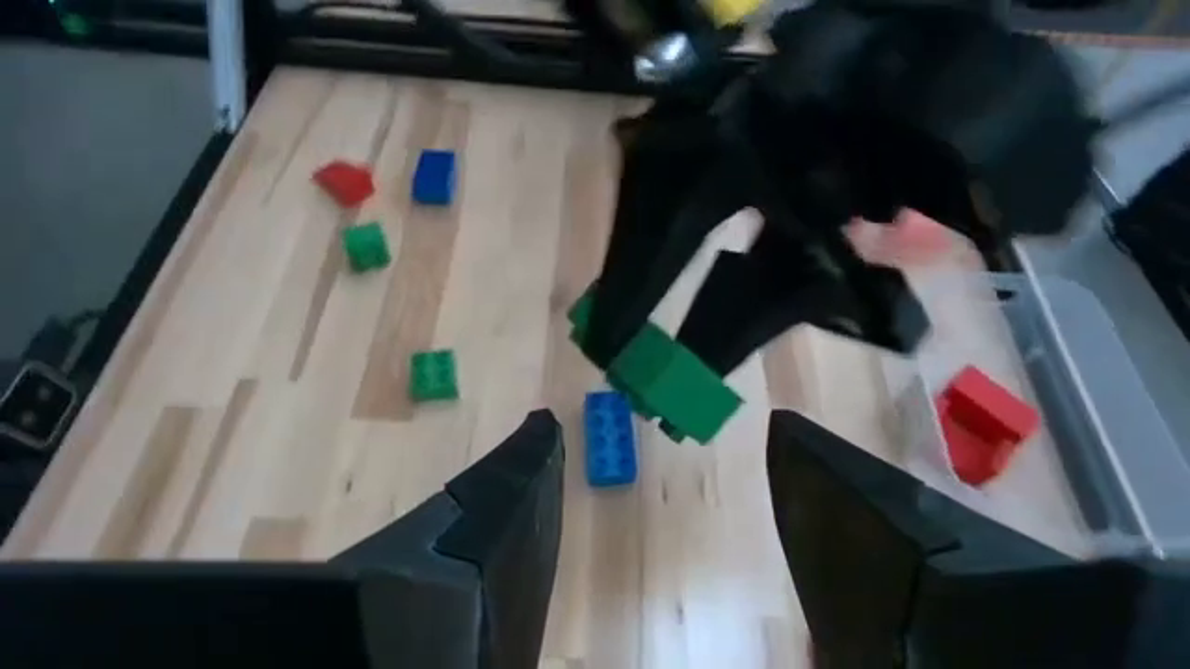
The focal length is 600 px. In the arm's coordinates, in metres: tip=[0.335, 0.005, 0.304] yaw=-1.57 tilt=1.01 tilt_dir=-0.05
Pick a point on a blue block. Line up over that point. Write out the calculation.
Blue block: pixel (608, 428)
Where the gripper would land: below the image
Offset right in the image ≈ 0.014 m
Offset up in the image ≈ 0.154 m
Image right, in the arm's axes = (cos(yaw), sin(yaw)) = (cos(-1.57), sin(-1.57)) = (0.001, -1.000)
Image up, in the arm's axes = (-sin(yaw), cos(yaw)) = (1.000, 0.001)
Move = offset right × image right + offset up × image up = 0.014 × (0.001, -1.000) + 0.154 × (1.000, 0.001) = (0.154, -0.014) m
Goal = tip + move = (0.335, 0.005) + (0.154, -0.014) = (0.489, -0.009) m
Length of the move = √(0.154² + (-0.014)²) = 0.155 m
Lined up before moving (within 0.02 m)? 0.155 ≥ 0.02, so no
